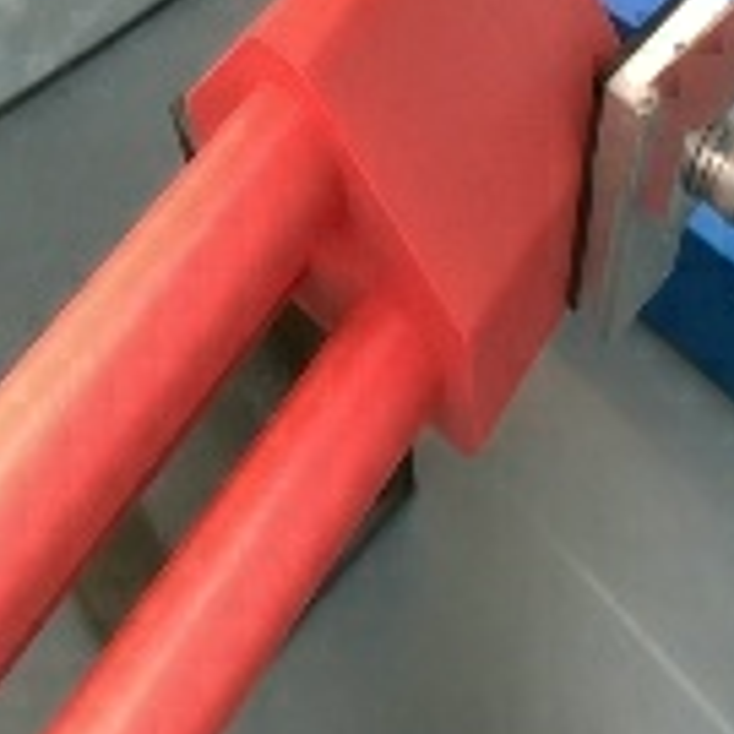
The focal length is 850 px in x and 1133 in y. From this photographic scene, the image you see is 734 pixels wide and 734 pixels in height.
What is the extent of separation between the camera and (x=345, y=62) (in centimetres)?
10.2

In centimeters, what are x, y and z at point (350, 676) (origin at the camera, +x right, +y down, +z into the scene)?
(-0.5, 7.7, 28.6)

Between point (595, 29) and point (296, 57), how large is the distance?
1.79 inches

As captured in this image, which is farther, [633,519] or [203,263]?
[633,519]

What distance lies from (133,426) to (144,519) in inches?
8.89

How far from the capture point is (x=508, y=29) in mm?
111

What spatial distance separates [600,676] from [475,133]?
7.97 inches

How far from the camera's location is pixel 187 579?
108 mm

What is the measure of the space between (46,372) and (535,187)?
63 millimetres

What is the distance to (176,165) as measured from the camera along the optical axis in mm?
414

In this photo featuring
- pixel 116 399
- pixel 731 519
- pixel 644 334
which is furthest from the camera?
pixel 644 334

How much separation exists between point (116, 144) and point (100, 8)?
0.07m

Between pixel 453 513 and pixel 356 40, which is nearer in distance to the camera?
pixel 356 40

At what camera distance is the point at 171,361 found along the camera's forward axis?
9.9 centimetres

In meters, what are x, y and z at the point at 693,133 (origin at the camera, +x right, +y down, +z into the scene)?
(0.042, -0.023, 0.106)

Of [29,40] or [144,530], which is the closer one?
[144,530]

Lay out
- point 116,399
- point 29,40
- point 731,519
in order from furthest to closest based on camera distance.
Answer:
point 29,40 > point 731,519 > point 116,399

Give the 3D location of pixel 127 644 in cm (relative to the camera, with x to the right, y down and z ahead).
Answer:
(-2.9, 2.5, 10.6)

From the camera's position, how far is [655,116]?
105mm

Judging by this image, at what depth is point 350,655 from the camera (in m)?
0.29

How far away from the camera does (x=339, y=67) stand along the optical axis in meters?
0.10

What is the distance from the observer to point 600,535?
29.6 cm

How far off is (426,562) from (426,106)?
21.0 cm
